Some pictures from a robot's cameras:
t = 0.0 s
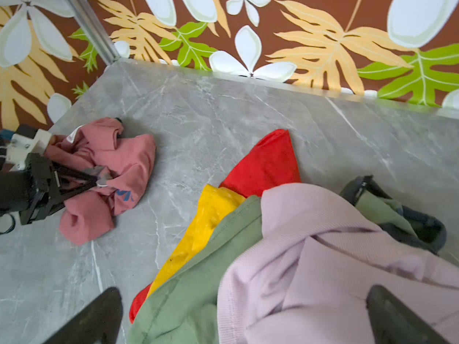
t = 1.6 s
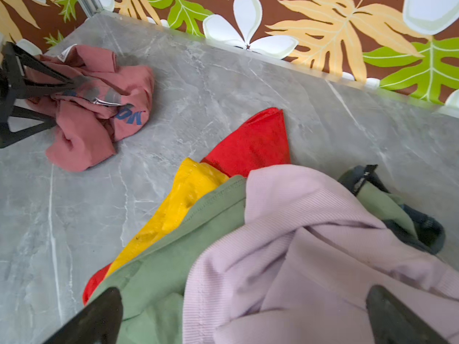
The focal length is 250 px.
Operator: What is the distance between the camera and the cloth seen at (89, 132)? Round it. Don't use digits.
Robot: thirty-eight centimetres
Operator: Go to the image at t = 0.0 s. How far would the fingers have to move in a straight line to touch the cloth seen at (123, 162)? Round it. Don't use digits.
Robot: forty-two centimetres
